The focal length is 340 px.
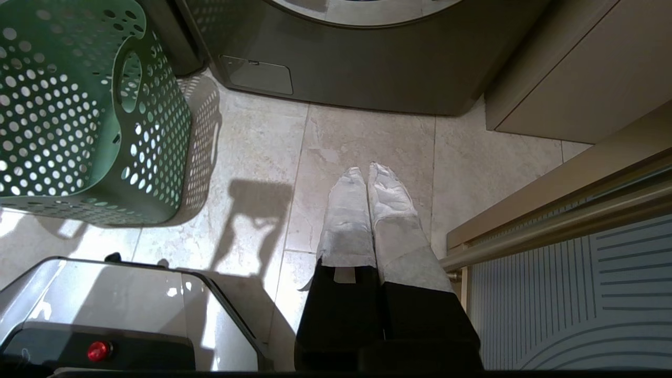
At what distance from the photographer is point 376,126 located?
863 mm

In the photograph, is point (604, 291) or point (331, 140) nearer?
point (604, 291)

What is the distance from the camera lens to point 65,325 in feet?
1.555

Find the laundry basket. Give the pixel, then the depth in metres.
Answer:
(63, 130), 0.714 metres

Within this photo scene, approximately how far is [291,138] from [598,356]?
70.3cm

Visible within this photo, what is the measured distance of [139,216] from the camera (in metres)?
0.667

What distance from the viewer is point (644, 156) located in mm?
283

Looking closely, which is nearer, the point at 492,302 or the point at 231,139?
the point at 492,302

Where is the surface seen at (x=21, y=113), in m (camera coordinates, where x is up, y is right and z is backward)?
(0.146, -0.594, -0.624)

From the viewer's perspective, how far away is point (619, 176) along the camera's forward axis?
12.41 inches

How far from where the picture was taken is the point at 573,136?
0.828 metres

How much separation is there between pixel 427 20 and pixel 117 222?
743 mm

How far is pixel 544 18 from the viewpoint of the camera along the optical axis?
617mm

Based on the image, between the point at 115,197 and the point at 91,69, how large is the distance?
0.384m

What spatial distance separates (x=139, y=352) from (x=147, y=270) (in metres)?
0.112

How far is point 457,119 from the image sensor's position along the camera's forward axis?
0.873m

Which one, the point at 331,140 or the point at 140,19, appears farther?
the point at 331,140

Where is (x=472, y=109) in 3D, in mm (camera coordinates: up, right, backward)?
(213, 353, -882)
